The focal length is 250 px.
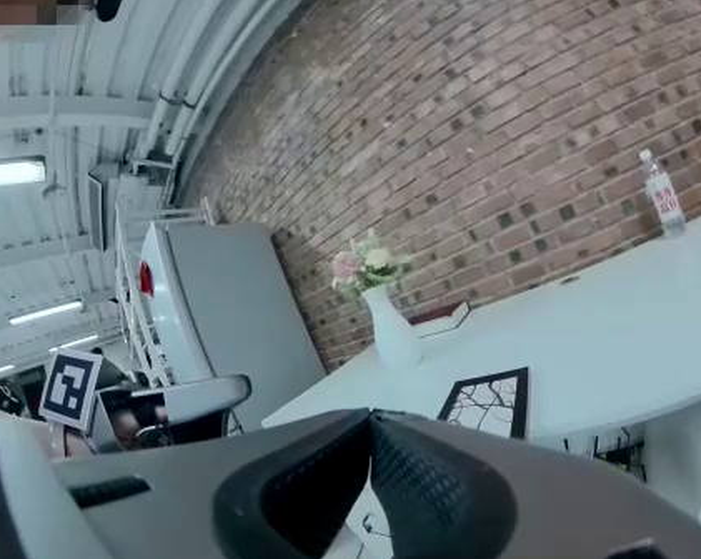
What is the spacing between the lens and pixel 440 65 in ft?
2.264

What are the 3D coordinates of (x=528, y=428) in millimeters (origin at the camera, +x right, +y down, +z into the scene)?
(188, 160, 206)

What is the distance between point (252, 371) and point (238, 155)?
1.318m

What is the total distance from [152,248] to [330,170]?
823 millimetres

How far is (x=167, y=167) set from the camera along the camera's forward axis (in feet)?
5.692

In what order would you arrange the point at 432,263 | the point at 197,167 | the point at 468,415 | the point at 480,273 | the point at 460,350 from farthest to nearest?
1. the point at 197,167
2. the point at 432,263
3. the point at 480,273
4. the point at 460,350
5. the point at 468,415

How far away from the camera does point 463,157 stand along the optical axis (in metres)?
0.725

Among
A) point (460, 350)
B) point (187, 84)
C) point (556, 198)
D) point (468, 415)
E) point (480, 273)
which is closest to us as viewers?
point (468, 415)

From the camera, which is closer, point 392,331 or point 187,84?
point 392,331

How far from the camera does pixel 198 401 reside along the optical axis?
0.595 feet

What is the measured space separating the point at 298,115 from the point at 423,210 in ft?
2.671

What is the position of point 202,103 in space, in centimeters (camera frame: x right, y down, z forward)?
(-100.0, -116.4, 135.0)

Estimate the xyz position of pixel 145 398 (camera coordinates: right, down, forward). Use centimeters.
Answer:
(-16.9, 9.6, 16.3)

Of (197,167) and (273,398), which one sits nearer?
(273,398)

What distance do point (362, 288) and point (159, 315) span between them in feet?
3.310

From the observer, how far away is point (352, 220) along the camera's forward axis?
1.037 meters

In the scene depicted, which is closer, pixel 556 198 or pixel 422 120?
pixel 556 198

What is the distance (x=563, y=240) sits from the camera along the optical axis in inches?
23.33

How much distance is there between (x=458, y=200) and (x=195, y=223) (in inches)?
66.30

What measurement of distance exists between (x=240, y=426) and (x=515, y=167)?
1291 millimetres

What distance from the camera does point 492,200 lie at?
2.300ft

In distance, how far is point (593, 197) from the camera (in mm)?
517

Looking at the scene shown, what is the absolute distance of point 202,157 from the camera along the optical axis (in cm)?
179.7
